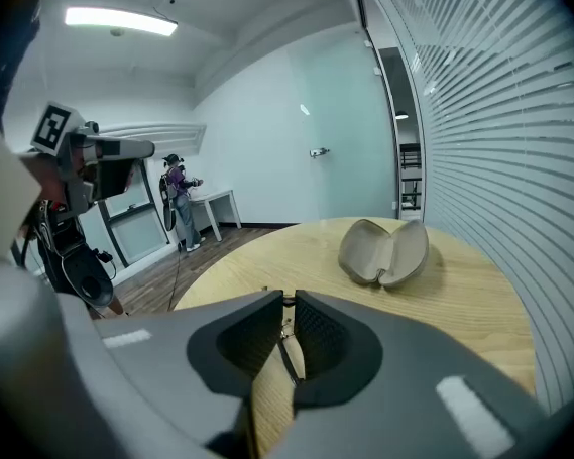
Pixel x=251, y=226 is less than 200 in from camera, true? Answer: yes
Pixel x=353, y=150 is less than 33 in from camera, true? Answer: no
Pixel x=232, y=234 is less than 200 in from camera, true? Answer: yes
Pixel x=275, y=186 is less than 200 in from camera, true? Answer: yes
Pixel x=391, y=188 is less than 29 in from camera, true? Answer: no
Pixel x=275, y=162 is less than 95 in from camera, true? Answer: yes
